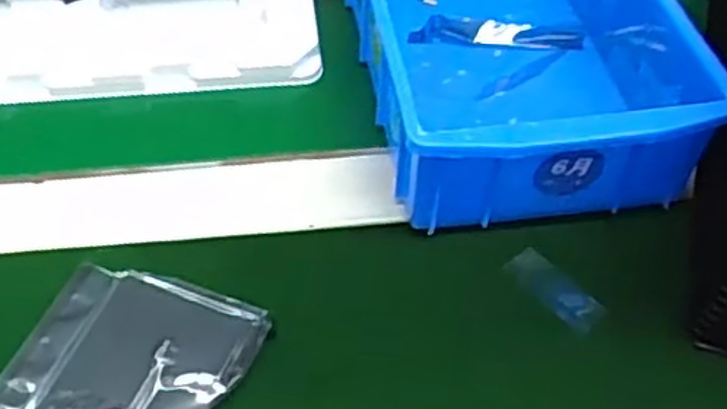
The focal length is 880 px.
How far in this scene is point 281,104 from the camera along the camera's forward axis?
0.47 meters

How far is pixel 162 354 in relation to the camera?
0.34 metres

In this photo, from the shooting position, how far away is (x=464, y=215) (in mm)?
376

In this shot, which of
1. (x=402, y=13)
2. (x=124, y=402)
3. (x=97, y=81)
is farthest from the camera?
(x=402, y=13)

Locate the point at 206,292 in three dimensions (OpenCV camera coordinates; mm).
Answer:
(-65, 37, 361)

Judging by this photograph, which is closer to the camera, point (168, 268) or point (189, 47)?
point (168, 268)

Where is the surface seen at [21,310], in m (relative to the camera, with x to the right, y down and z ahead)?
(-0.141, 0.044, 0.349)

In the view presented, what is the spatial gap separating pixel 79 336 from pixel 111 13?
206 mm

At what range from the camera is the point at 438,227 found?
38.1cm

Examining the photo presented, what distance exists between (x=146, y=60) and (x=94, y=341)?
164 millimetres

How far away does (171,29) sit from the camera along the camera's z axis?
0.47 metres

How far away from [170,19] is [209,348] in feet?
0.69

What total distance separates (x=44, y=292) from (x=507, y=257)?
19.6 centimetres

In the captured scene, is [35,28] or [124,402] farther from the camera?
[35,28]

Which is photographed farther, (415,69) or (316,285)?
(415,69)

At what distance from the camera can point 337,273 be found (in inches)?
14.68

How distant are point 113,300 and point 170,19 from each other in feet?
0.60

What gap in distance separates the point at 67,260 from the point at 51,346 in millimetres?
45

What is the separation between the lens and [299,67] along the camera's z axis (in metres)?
0.45

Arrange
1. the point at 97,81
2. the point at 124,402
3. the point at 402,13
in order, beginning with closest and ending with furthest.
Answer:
the point at 124,402
the point at 97,81
the point at 402,13

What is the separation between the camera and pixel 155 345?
0.34m

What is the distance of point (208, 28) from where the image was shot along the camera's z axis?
464mm

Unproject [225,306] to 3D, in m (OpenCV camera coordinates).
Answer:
(-0.056, 0.041, 0.355)
